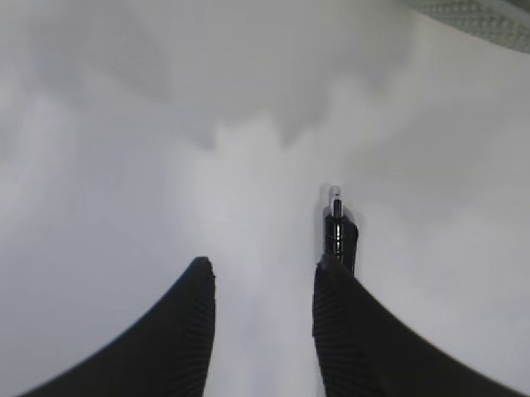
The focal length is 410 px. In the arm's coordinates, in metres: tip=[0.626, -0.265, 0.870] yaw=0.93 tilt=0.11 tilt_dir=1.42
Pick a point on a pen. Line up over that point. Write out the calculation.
Pen: at (339, 227)
Spot straight below the gripper: (244, 178)
Error right in the image ≈ 0.045 m
Error up in the image ≈ -0.023 m
Image right, in the arm's axes = (cos(yaw), sin(yaw)) = (cos(0.93), sin(0.93)) = (0.598, 0.802)
Image up, in the arm's axes = (-sin(yaw), cos(yaw)) = (-0.802, 0.598)
Move = error right * image right + error up * image up = 0.045 * (0.598, 0.802) + (-0.023) * (-0.802, 0.598) = (0.045, 0.022) m
Goal = tip + move = (0.626, -0.265) + (0.045, 0.022) = (0.671, -0.243) m
Distance to move = sqrt(0.045^2 + 0.022^2) = 0.050 m
Lined up before the move (within 0.02 m)? 0.050 >= 0.02, so no
